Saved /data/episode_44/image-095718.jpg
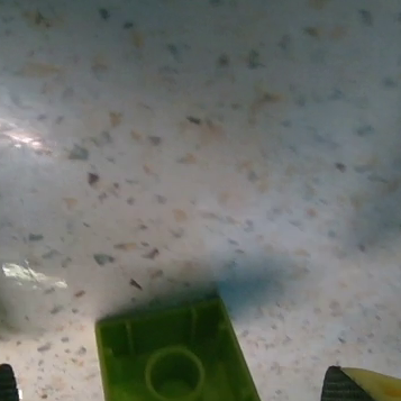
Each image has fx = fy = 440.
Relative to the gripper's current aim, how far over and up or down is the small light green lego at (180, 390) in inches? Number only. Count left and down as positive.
[-0.1, 0.3]

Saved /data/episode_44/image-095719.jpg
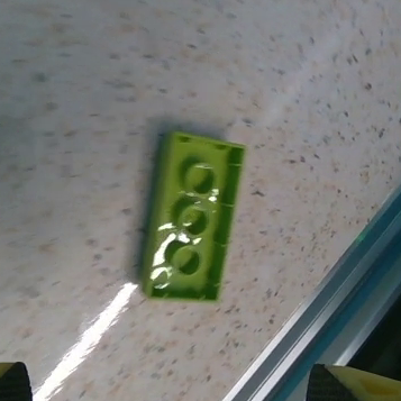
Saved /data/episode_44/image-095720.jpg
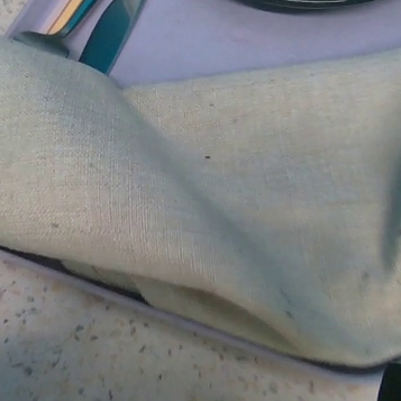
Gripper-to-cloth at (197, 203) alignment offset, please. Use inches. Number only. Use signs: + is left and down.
[-0.4, -0.4]

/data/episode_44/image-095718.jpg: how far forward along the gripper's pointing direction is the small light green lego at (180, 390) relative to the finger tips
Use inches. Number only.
0.2

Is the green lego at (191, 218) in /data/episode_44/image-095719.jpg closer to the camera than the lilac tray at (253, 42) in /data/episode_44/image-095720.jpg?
yes

